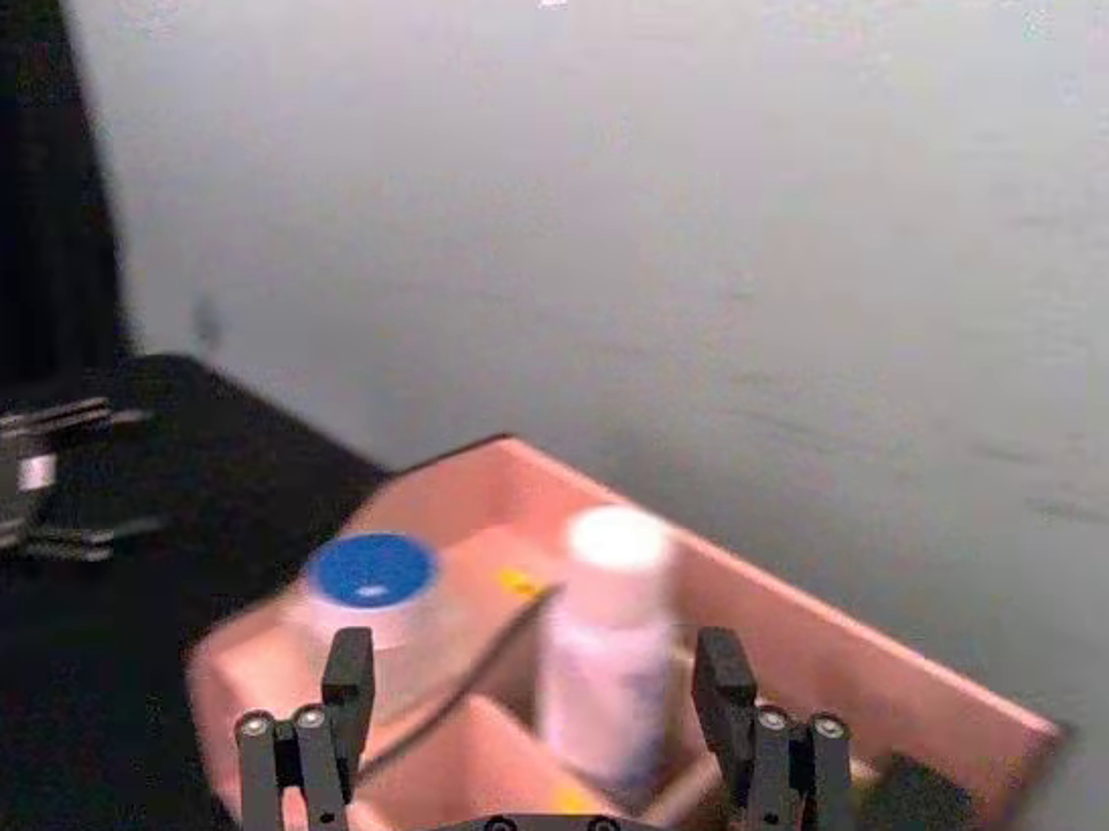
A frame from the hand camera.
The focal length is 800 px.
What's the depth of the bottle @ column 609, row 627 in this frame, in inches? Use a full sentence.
Measured from the camera, the bottle @ column 609, row 627 is 10.1 inches away.
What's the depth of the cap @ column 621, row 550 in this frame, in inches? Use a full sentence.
Measured from the camera, the cap @ column 621, row 550 is 9.9 inches away.
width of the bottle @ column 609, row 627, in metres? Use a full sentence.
A grasp on the bottle @ column 609, row 627 requires a jaw opening of about 0.045 metres.
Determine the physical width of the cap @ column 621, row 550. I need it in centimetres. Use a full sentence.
The real-world width of the cap @ column 621, row 550 is close to 3.2 centimetres.
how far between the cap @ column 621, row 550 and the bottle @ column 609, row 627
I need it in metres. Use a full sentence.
The distance separating the cap @ column 621, row 550 and the bottle @ column 609, row 627 is roughly 0.027 metres.
